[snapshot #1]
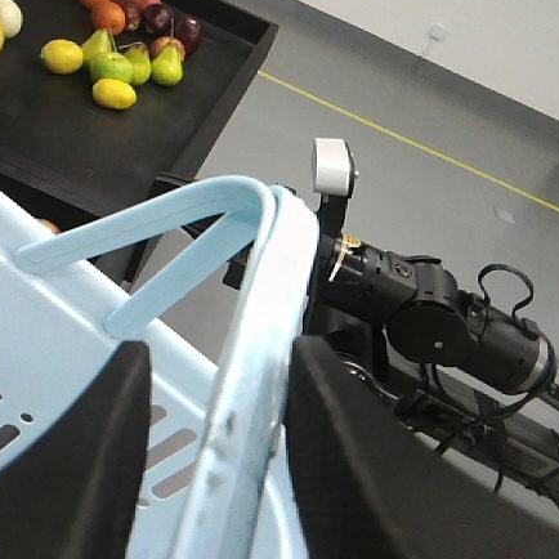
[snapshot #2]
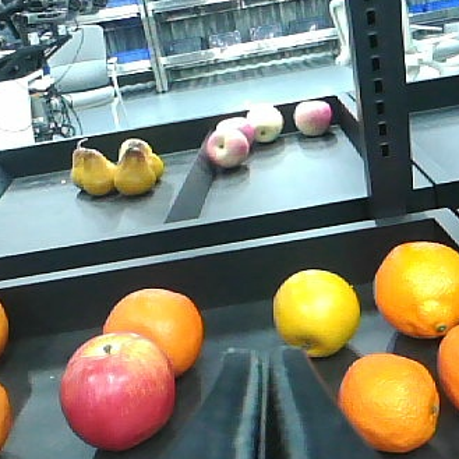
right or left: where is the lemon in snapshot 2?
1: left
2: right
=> 2
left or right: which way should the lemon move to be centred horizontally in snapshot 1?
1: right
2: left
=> 1
